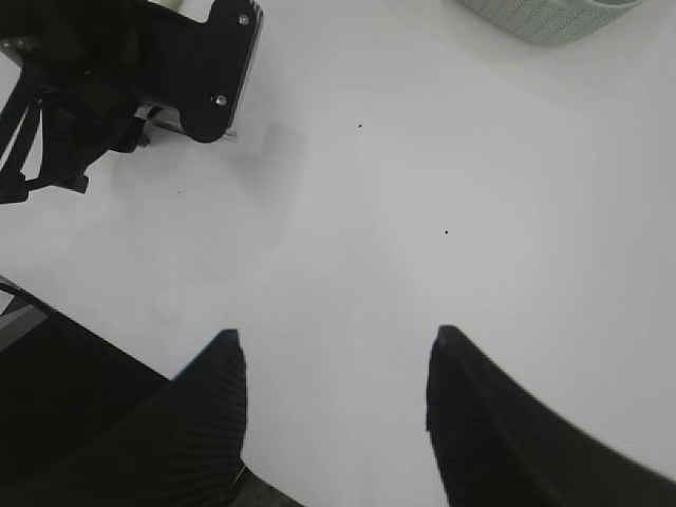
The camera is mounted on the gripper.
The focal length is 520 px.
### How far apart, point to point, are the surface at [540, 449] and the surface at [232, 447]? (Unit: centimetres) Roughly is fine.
About 6 centimetres, straight-line.

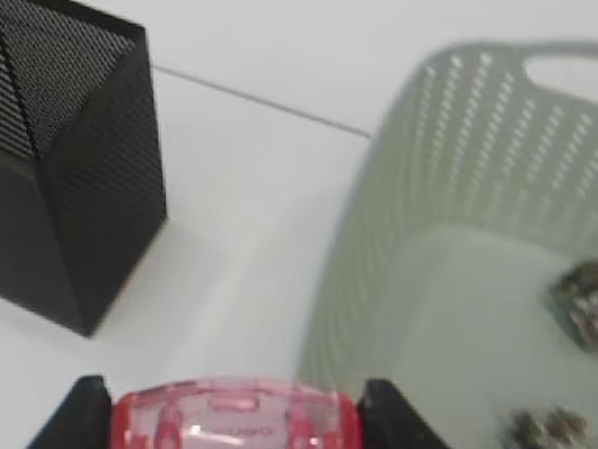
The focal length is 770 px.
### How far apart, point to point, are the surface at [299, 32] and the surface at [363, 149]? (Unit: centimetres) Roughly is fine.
About 9 centimetres, straight-line.

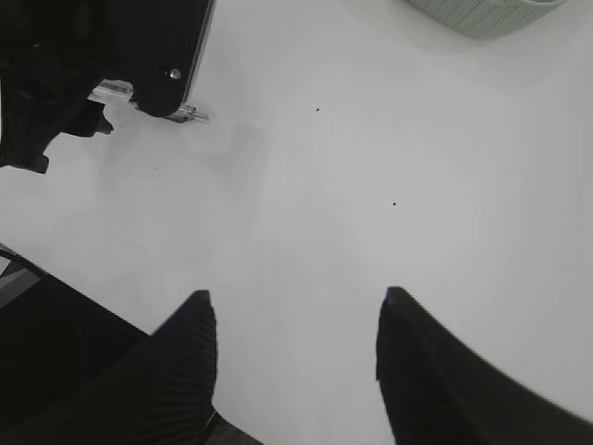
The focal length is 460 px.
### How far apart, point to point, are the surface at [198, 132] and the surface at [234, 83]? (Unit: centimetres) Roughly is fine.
About 5 centimetres, straight-line.

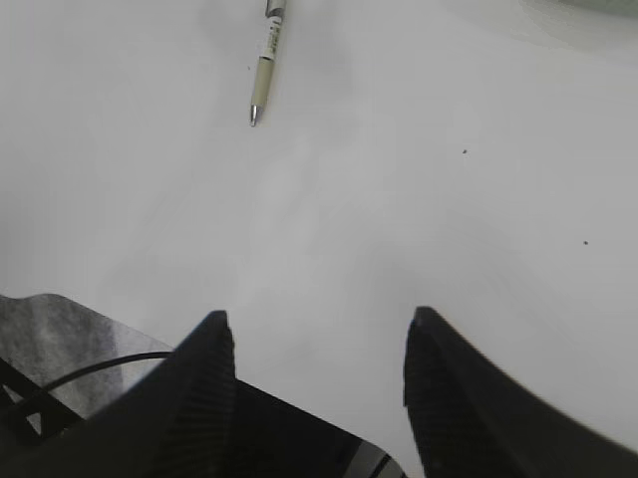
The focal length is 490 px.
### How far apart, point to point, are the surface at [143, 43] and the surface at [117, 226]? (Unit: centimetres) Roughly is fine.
About 16 centimetres, straight-line.

